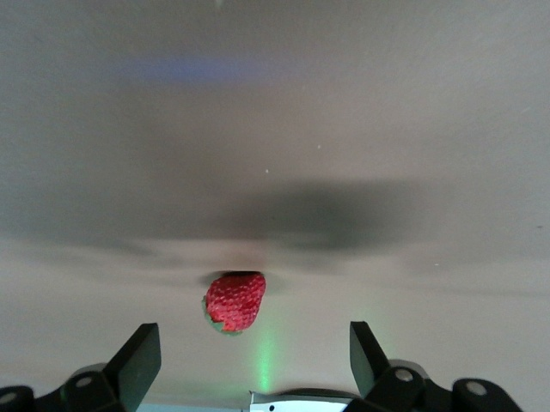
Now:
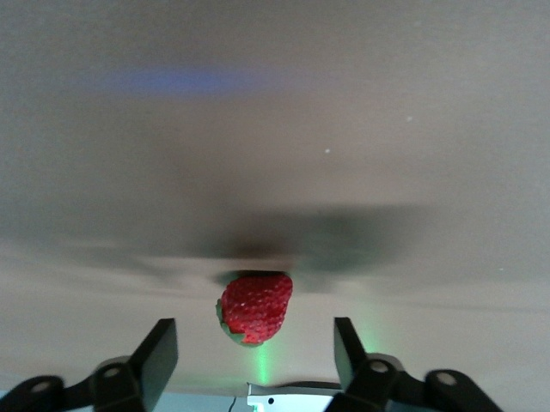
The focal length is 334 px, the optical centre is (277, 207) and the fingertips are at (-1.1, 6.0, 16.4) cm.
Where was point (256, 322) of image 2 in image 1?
[232, 312]
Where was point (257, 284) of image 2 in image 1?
[234, 281]
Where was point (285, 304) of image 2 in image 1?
[259, 298]
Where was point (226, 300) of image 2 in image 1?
[209, 295]
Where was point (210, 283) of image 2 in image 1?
[196, 283]
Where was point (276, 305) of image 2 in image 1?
[250, 299]
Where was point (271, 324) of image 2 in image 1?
[245, 314]
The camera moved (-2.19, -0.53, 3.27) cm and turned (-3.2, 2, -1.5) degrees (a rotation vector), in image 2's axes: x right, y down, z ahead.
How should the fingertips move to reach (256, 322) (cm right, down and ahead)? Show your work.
Same point in image 1: (232, 312)
Lens distortion: small
Corrected for the turn = (232, 312) rotated by (3.2, -2, 1.5) degrees = (218, 291)
Disparity in x = 218 - 256 = -38 px
Pixels from centre = 218 - 277 = -59 px
Depth = (focal length × move right - pixels from centre × move ahead) / disparity = (334 × (-2.19) - (-59) × 3.27) / (-38) = (-731.46 - (-192.93)) / (-38) = -538.53 / (-38) = 14.2 cm
Right of the camera = (x - centre x) × depth / focal length = (256 - 277) × 14.2 / 334 = -0.9 cm
Down from the camera = (y - centre y) × depth / focal length = (322 - 207) × 14.2 / 334 = 4.9 cm
From the fingertips = (right, down, depth) - fingertips = (-0.9, 4.9, 14.2) - (-1.1, 6.0, 16.4) = (0.2, -1.1, -2.2) cm
Between the fingers? maybe
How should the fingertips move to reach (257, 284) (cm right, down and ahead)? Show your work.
Same point in image 1: (234, 281)
Lens distortion: small
Corrected for the turn = (234, 281) rotated by (3.2, -2, 1.5) degrees = (221, 261)
Disparity in x = 221 - 257 = -36 px
Pixels from centre = 221 - 277 = -56 px
Depth = (focal length × move right - pixels from centre × move ahead) / disparity = (334 × (-2.19) - (-56) × 3.27) / (-36) = (-731.46 - (-183.12)) / (-36) = -548.34 / (-36) = 15.2 cm
Right of the camera = (x - centre x) × depth / focal length = (257 - 277) × 15.2 / 334 = -0.9 cm
Down from the camera = (y - centre y) × depth / focal length = (284 - 207) × 15.2 / 334 = 3.5 cm
From the fingertips = (right, down, depth) - fingertips = (-0.9, 3.5, 15.2) - (-1.1, 6.0, 16.4) = (0.2, -2.5, -1.2) cm
Between the fingers? no
